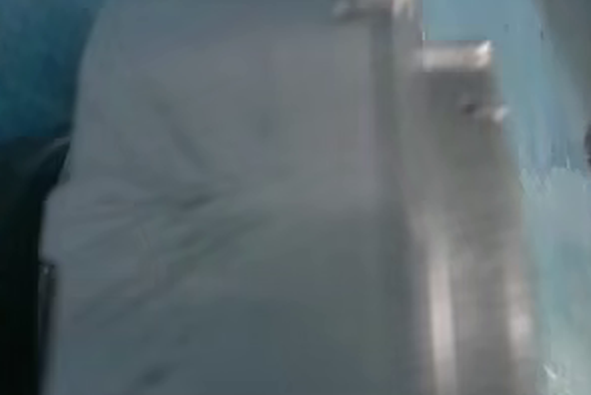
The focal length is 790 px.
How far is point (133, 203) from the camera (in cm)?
6.7
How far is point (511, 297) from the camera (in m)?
0.069
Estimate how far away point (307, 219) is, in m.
0.063
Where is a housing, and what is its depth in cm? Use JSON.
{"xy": [263, 285], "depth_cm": 6.1}
